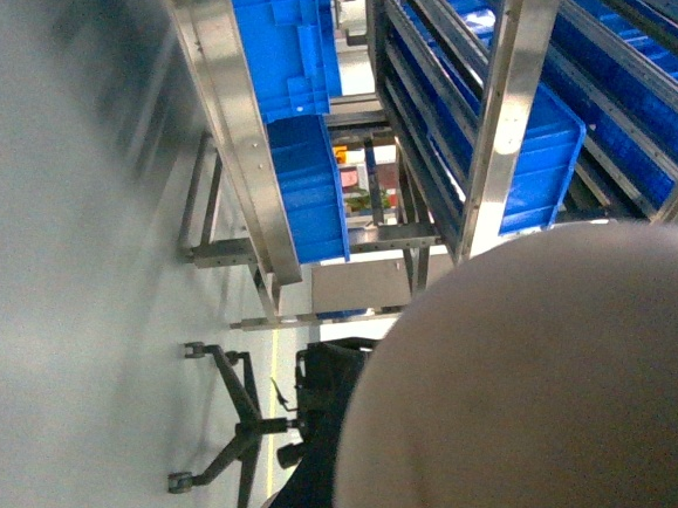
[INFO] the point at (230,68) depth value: 88.2 centimeters
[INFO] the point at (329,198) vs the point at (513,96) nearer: The point at (513,96)
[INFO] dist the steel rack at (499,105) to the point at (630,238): 95.2 centimeters
